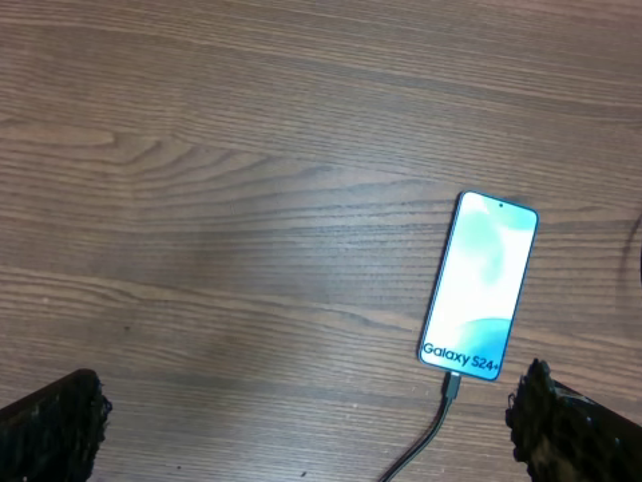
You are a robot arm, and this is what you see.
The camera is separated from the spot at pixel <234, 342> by 0.367 metres.
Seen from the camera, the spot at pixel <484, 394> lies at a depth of 0.387 metres.
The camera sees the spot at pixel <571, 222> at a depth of 0.404 metres.
